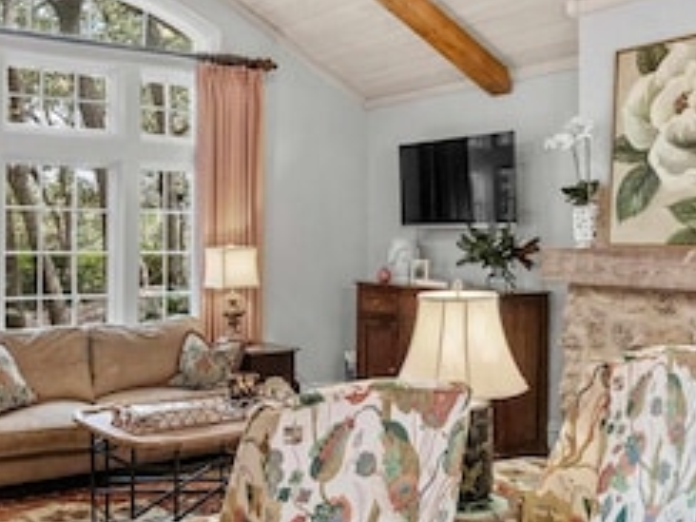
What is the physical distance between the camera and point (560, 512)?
2908 millimetres

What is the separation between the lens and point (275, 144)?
695 centimetres

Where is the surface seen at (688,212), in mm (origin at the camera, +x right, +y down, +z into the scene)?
(1659, -244, 4557)

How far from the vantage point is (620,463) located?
111 inches

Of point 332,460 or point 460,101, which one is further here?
point 460,101

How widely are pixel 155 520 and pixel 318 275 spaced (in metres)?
3.21

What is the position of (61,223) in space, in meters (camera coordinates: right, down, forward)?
(-1.99, -0.26, 6.02)

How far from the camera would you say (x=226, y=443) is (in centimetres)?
427

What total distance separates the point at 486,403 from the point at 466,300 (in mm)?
334

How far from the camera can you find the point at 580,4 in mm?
5153

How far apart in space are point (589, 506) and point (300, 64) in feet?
16.4

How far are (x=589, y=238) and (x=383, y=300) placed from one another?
6.19ft

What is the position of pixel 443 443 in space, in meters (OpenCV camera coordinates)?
(0.23, 0.46, 2.28)

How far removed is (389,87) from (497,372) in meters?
4.57

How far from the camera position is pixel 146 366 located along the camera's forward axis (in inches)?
222

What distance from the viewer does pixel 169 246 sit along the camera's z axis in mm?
6549

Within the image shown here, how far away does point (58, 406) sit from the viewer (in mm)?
5009

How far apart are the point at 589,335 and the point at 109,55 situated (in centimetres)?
368

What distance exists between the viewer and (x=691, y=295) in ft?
15.1
